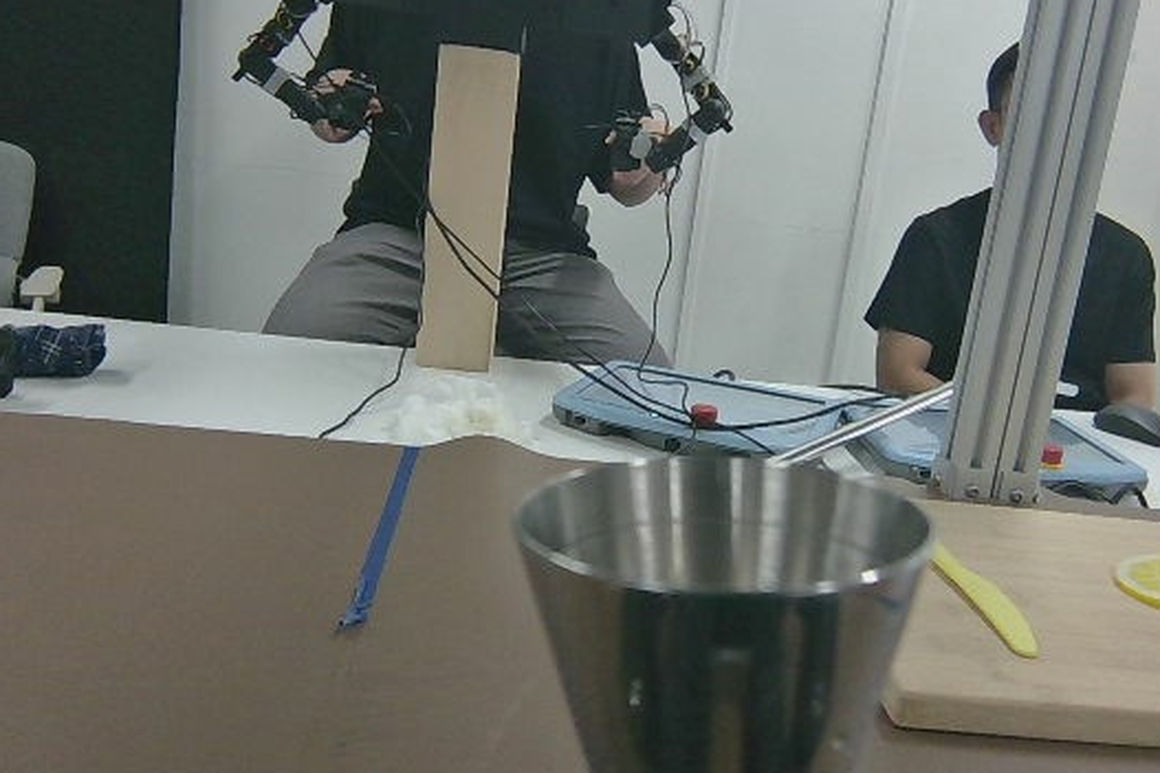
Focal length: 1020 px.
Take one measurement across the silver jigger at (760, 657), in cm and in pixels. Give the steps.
True size ≈ 4.5 cm
Endpoints: (555, 657), (890, 657)
Apparent size = 890 - 555 = 335 px
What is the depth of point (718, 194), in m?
2.62
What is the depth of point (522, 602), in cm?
49.4
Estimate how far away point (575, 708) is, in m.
0.14
